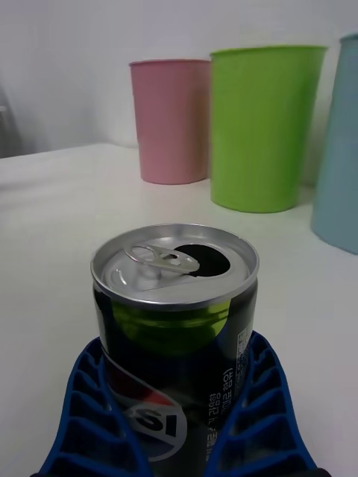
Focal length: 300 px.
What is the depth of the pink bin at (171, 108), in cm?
53.2
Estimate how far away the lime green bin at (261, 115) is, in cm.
40.2
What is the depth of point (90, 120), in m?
1.09
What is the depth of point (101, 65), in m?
0.92
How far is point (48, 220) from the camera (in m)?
0.46
